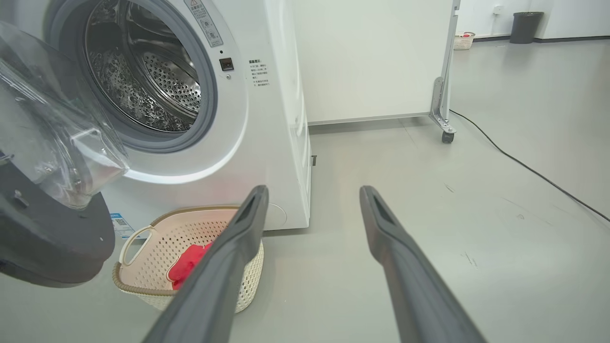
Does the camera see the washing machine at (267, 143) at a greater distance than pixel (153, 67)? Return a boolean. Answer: False
